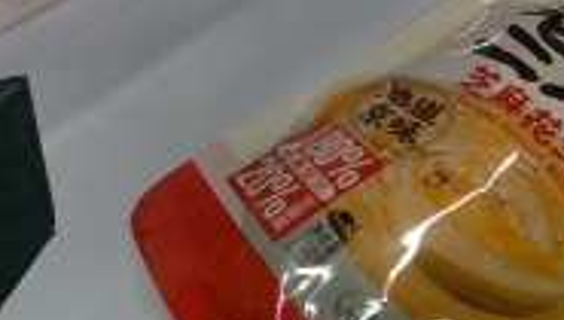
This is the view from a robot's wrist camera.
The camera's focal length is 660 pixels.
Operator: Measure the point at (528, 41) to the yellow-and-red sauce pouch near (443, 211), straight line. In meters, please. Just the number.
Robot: 0.054
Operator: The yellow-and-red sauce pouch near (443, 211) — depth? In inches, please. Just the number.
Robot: 5.4
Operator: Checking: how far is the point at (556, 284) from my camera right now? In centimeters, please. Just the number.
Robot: 13.2
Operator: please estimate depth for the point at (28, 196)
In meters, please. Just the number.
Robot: 0.079
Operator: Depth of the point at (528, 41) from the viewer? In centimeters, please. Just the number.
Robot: 16.0
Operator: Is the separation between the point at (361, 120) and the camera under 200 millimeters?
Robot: yes
